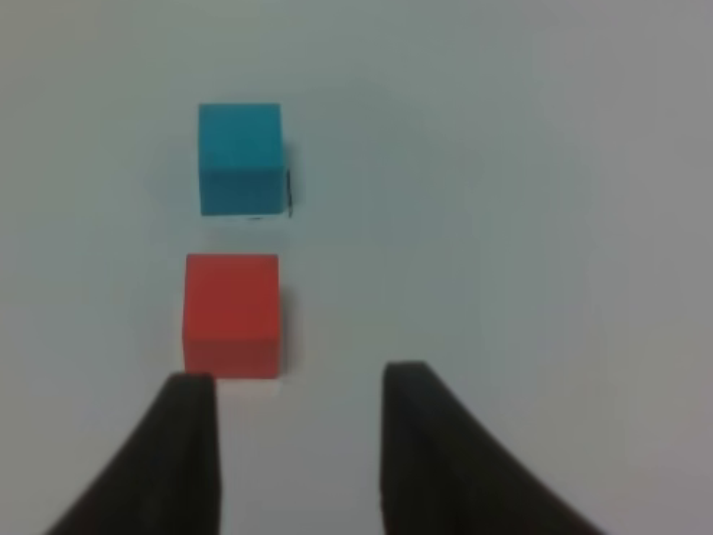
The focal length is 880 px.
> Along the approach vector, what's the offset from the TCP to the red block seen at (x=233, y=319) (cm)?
21.5
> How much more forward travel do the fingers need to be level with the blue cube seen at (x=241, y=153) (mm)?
291
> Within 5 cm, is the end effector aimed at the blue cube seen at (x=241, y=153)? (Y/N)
N
